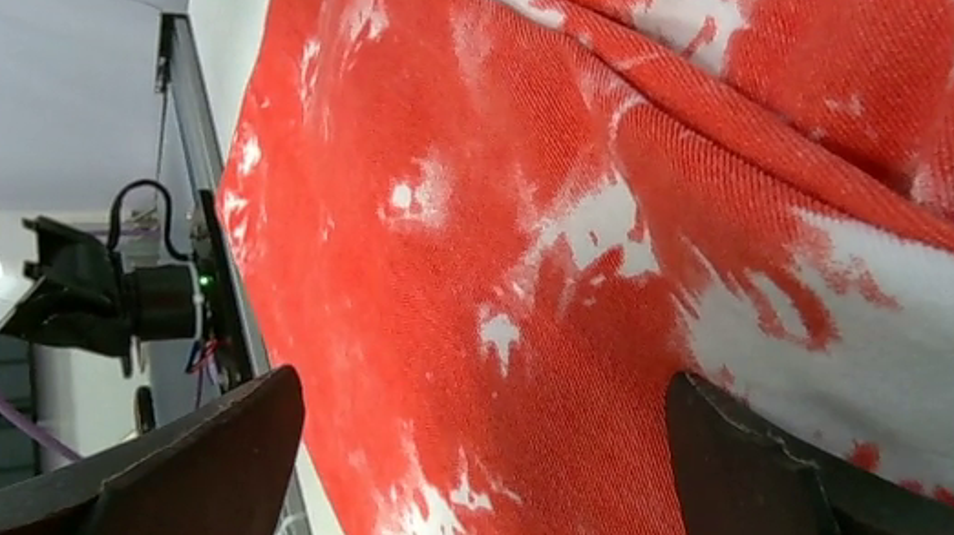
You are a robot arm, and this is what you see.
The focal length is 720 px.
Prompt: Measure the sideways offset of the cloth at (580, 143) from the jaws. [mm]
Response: Close to 21 mm to the right.

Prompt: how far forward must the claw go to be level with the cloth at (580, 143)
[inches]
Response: Around 1.9 in forward.

